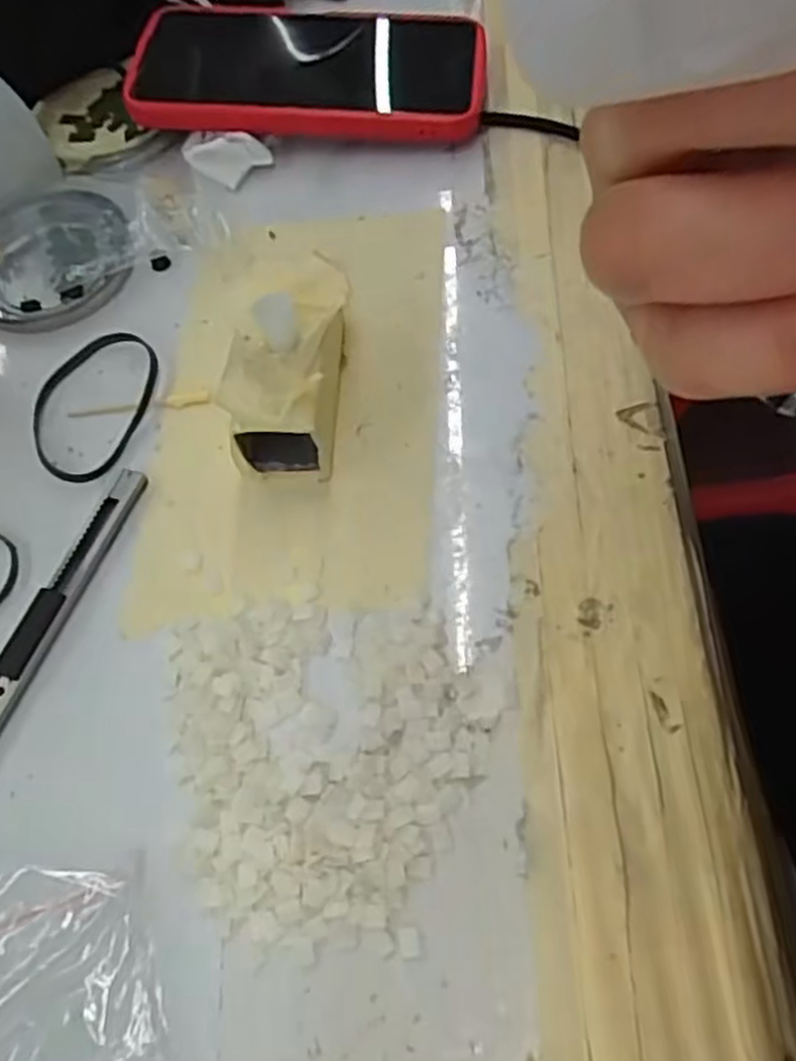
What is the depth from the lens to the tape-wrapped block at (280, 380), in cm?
29.4
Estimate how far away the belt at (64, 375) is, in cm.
31.8
